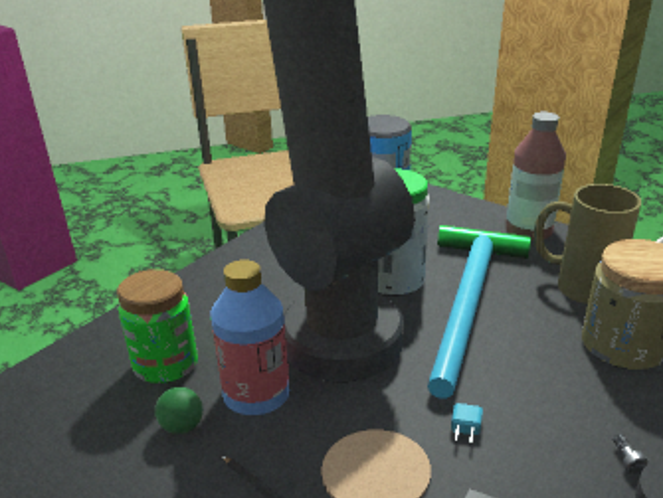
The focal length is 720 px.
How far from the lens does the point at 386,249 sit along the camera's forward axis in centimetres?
65.5

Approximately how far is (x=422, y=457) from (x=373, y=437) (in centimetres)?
4.7

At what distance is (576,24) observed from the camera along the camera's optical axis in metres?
2.33

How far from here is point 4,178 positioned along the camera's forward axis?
2.35 meters

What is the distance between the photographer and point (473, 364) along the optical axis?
0.70 meters

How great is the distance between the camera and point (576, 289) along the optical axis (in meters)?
0.78

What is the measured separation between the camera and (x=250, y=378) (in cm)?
62.6

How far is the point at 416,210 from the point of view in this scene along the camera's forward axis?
754mm

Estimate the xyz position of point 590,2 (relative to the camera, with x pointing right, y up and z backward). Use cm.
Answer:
(80.3, 75.6, -227.8)

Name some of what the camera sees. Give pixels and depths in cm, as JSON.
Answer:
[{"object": "bottle", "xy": [250, 342], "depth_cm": 60.7}]

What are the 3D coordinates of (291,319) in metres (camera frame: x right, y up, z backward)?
(-0.039, -0.070, -0.715)

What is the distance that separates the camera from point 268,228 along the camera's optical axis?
658 mm
